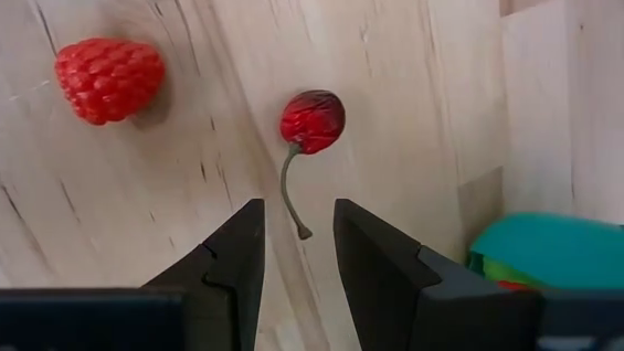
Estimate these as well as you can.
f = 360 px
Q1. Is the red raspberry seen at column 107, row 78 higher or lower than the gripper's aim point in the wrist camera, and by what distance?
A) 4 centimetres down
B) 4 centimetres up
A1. B) 4 centimetres up

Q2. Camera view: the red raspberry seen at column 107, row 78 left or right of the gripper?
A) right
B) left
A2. B) left

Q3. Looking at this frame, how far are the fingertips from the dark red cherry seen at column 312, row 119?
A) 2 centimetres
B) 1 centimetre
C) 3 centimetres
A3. C) 3 centimetres

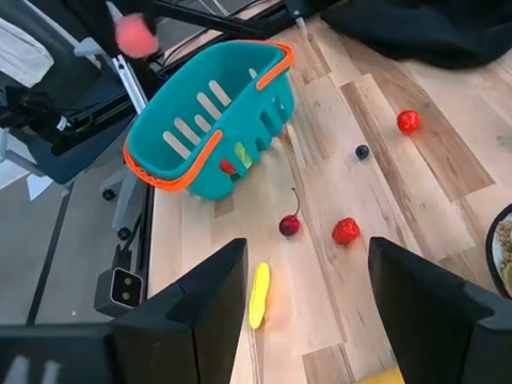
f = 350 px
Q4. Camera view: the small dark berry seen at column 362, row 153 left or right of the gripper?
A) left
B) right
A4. B) right

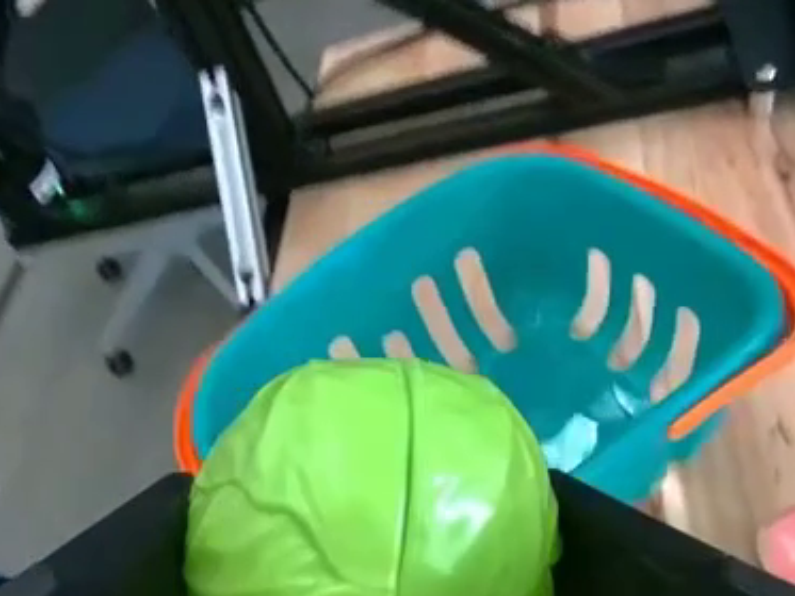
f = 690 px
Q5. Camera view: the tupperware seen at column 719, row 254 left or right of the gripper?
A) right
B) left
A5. A) right

